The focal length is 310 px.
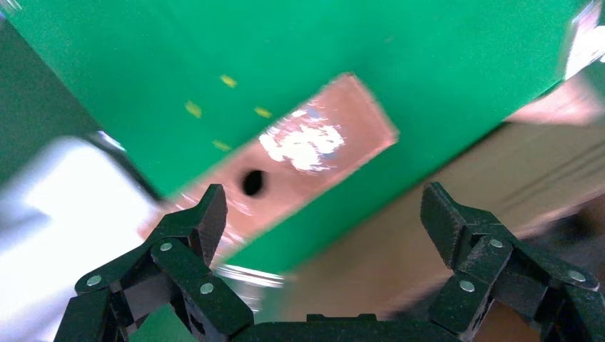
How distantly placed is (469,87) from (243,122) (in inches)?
10.77

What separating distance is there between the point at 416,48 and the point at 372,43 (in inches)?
1.94

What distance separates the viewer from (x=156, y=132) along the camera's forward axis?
41.9 centimetres

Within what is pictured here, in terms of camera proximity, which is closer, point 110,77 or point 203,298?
point 203,298

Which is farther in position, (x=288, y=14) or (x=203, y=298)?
(x=288, y=14)

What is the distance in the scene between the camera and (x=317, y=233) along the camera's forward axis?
42.8 centimetres

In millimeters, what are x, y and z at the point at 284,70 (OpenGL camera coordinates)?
(-24, 126, -376)

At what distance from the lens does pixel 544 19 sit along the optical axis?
329 millimetres

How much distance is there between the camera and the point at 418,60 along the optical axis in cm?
35.3

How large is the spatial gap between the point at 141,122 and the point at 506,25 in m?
0.455

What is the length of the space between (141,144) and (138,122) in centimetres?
3.0

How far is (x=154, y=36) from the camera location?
385 mm

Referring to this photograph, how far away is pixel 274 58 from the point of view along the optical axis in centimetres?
37.5

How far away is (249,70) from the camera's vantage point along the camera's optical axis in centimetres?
38.3

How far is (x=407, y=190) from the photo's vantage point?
397 mm

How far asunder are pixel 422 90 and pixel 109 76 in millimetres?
394

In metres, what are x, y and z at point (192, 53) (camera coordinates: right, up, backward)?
(-0.139, 0.151, -0.387)

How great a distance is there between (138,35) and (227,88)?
12.8cm

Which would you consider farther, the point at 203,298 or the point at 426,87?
the point at 426,87

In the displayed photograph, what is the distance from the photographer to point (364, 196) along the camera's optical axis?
40.6 cm

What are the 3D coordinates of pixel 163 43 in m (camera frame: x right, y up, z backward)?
(-0.177, 0.164, -0.387)
